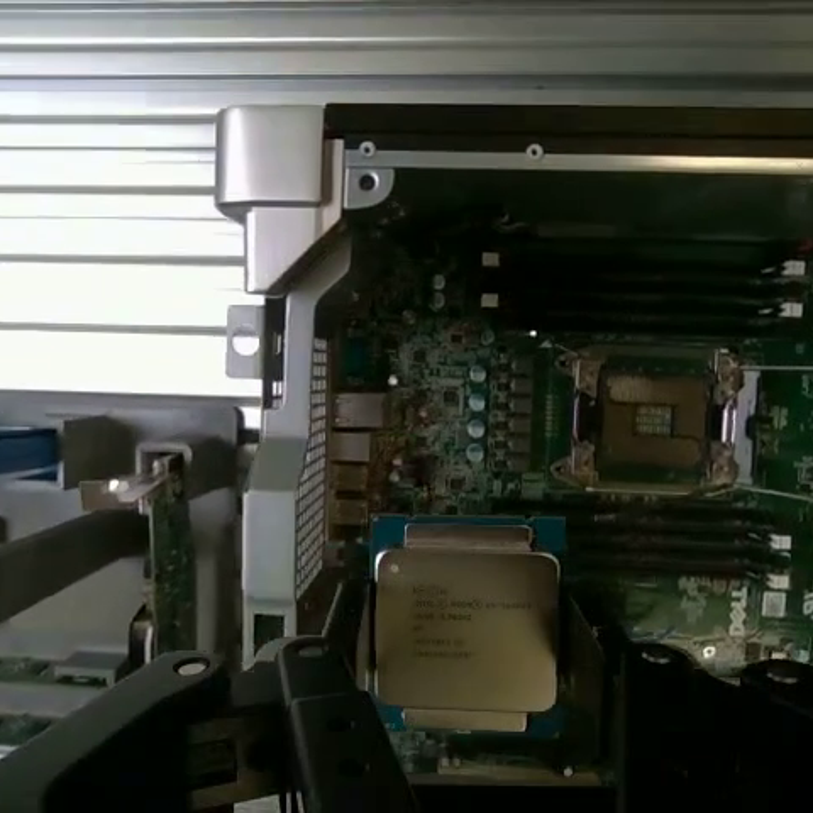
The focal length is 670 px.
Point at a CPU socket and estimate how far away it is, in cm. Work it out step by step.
Location: (651, 410)
Edge pixels: (570, 416), (729, 425)
Span in the image = sqrt((729 - 570)^2 + (425 - 416)^2) = 159 px
Actual span: about 8.2 cm
Depth = focal length * actual span / span in the image = 670 * 8.2 / 159 = 34.6 cm
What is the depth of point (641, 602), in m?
0.358
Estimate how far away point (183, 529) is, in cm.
34.7
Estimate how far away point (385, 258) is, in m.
0.357
